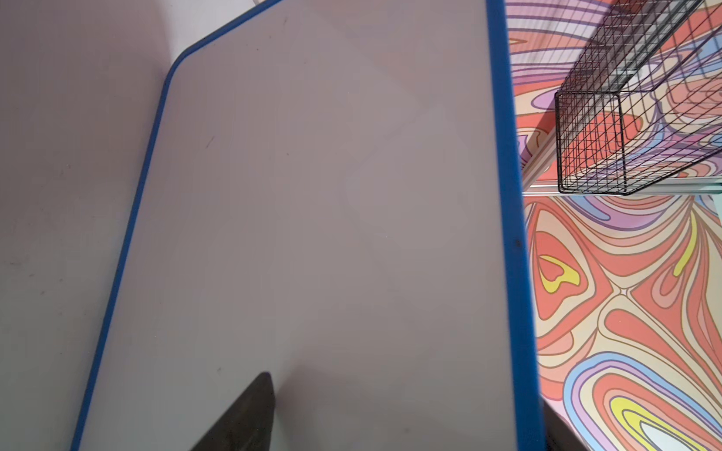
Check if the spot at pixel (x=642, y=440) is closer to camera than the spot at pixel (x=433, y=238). Nope
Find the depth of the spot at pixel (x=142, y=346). Approximately 14.5 cm
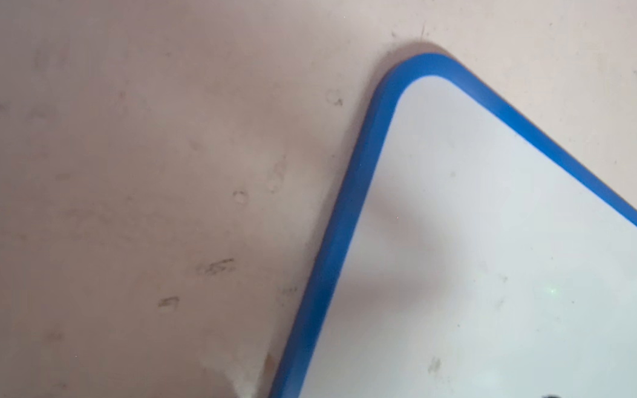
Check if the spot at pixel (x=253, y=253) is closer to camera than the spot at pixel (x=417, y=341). Yep
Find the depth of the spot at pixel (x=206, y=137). Approximately 9.3 cm
